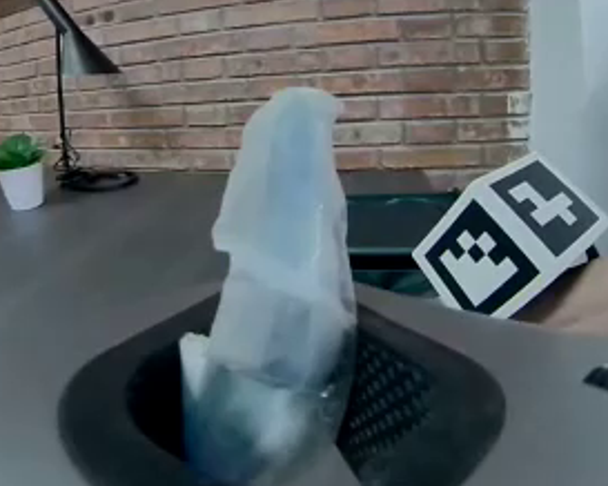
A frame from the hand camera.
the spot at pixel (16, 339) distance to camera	32.7 centimeters
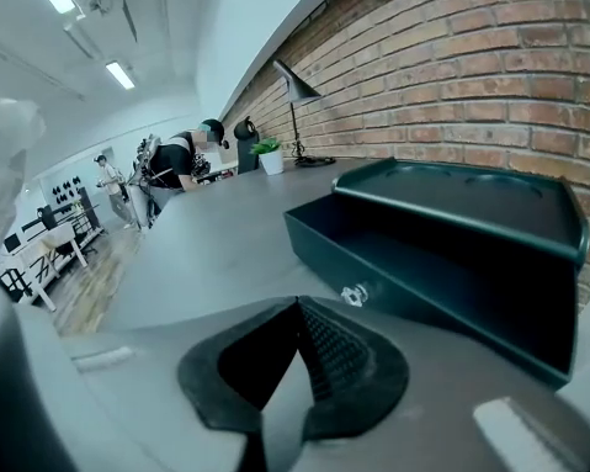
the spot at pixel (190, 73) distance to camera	314.5 centimeters
